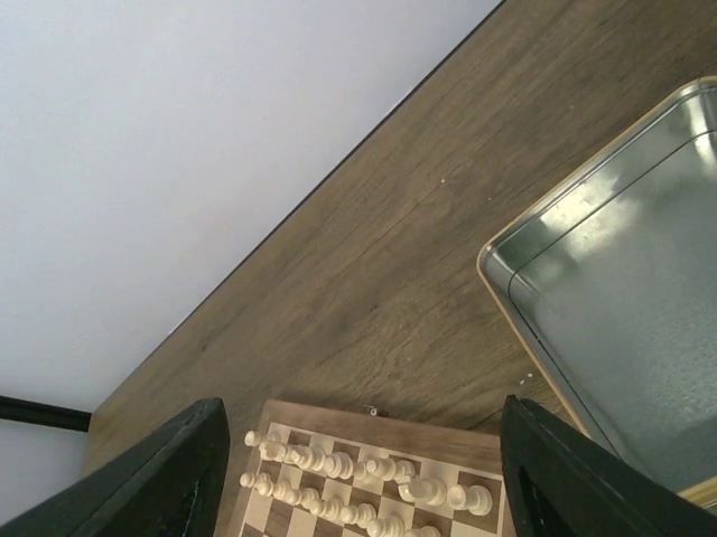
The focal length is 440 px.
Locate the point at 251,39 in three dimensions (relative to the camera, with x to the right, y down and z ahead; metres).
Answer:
(-0.123, -0.269, 0.509)

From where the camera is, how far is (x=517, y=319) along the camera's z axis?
29.8 cm

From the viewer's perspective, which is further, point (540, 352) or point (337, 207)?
point (337, 207)

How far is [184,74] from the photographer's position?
51.6 centimetres

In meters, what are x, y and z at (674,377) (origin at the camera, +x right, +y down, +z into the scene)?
(0.188, 0.064, 0.254)

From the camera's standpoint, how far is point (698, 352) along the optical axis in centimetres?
25.2

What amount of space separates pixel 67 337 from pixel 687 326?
2.787 feet

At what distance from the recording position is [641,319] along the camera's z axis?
27.9 centimetres

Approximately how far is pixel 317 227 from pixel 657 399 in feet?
1.38

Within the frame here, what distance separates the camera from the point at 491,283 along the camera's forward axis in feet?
1.01

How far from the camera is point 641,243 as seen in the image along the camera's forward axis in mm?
298

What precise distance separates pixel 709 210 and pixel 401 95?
414 millimetres

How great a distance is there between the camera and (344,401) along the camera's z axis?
0.42 m

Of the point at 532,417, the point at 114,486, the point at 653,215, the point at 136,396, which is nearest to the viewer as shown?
the point at 114,486

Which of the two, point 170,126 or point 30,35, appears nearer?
point 30,35

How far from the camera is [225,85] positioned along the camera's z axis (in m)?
0.54

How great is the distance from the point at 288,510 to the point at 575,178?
354mm

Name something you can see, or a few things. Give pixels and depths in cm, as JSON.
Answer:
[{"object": "light rows", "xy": [336, 465], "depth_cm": 31.9}]
